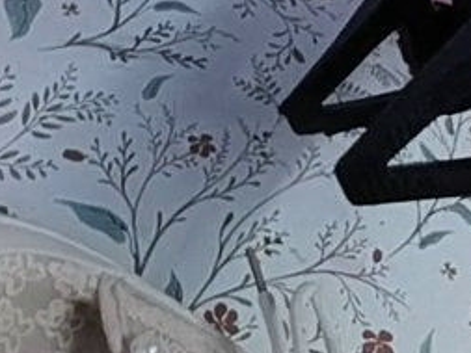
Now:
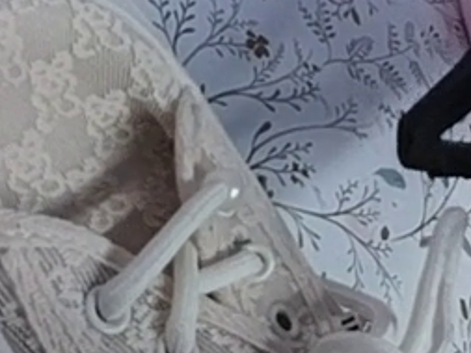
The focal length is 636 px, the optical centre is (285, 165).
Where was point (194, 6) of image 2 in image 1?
[132, 143]
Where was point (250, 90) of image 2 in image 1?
[205, 192]
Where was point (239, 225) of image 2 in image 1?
out of view
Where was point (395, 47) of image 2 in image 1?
hidden
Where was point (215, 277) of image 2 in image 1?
out of view
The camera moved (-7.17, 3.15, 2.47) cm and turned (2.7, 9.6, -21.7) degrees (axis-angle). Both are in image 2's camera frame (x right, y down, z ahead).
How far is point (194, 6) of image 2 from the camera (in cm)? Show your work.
In image 1: (132, 143)
Lens distortion: too large to triangulate
Depth by eye: about 24.0 cm
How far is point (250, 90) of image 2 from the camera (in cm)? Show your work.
In image 1: (205, 192)
Lens distortion: small
Corrected for the turn = (205, 192) rotated by (-2.7, -9.6, 21.7) degrees = (85, 170)
Shift in x = 85 - 250 = -165 px
Pixels from centre = 85 - 285 = -200 px
Depth = (focal length * move right - pixels from centre * move ahead) / shift = (636 * (-7.17) - (-200) * 2.47) / (-165) = (-4560.12 - (-494)) / (-165) = -4066.12 / (-165) = 24.6 cm
